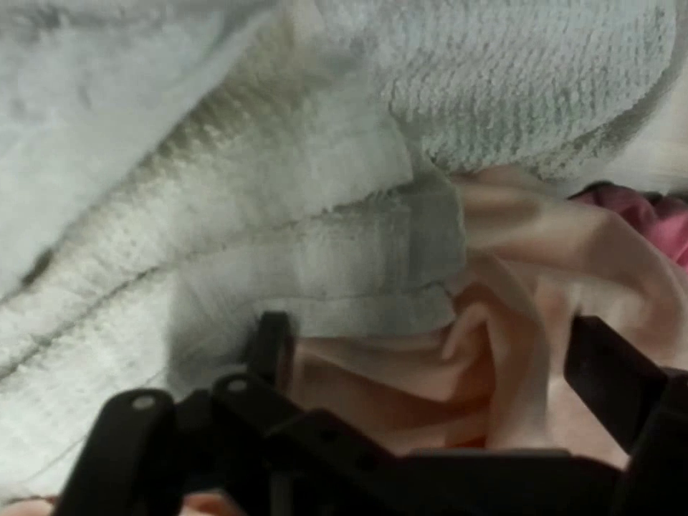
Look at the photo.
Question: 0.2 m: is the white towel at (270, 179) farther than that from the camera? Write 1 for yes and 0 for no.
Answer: 0

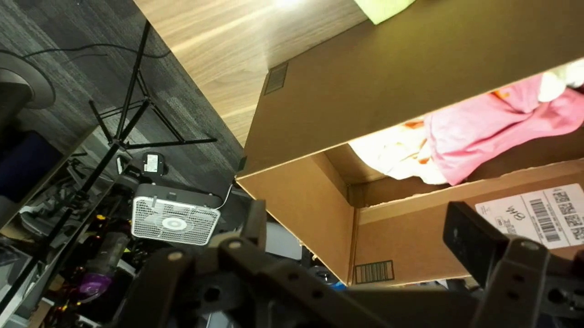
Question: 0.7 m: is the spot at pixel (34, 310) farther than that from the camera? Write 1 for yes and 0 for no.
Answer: 1

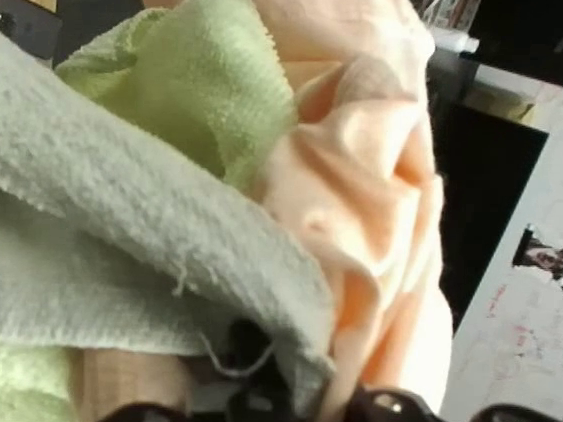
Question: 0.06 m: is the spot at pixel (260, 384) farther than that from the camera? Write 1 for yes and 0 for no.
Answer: 1

